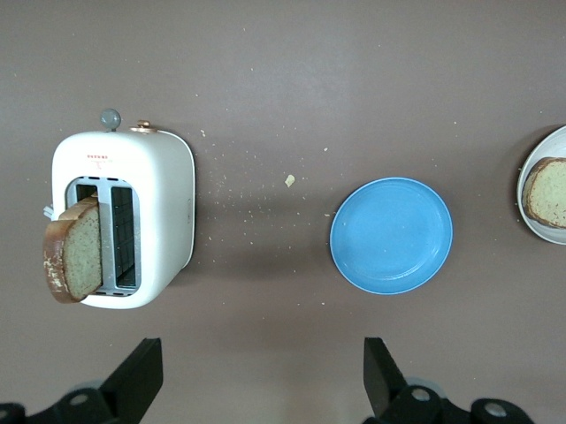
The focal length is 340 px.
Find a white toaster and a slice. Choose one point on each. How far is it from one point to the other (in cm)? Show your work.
White toaster: pixel (138, 168), depth ≈ 39.3 cm
Slice: pixel (72, 242), depth ≈ 36.2 cm
Gap in the image plane ≈ 10.1 cm
Depth gap = 39.3 − 36.2 = 3.1 cm
Straight-line distance = √(gap in the image plane² + depth gap²) = √(10.1² + 3.1²) = 10.6 cm
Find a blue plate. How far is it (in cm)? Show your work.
Pixel: (392, 227)
Edge pixels: (335, 263), (447, 208)
Apparent size = √((447 − 335)² + (263 − 208)²) = 125 px
Physical size ≈ 19.9 cm
Depth = focal length × physical size / apparent size = 340 × 19.9 / 125 = 54.1 cm
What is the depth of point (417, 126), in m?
0.53
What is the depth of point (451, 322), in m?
0.61
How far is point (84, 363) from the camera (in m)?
0.64
